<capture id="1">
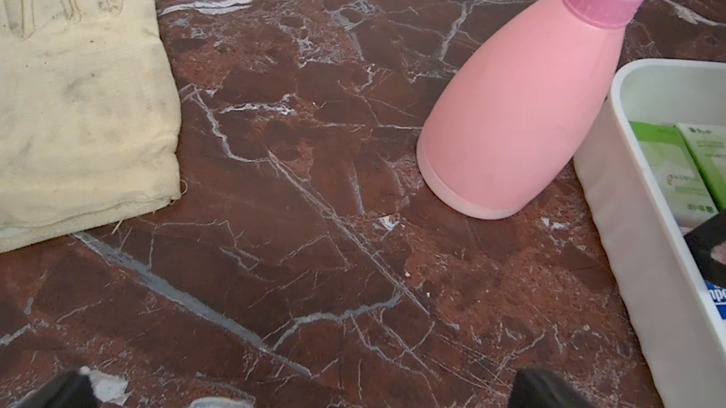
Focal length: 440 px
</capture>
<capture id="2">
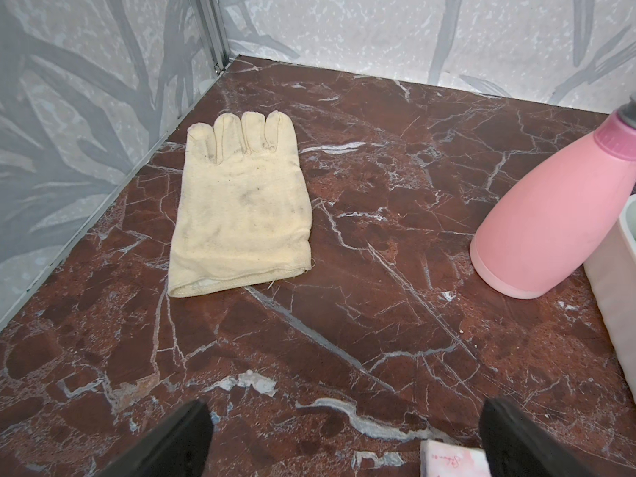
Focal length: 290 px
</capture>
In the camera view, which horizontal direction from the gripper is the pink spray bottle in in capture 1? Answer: right
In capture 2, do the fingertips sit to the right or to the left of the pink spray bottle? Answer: left
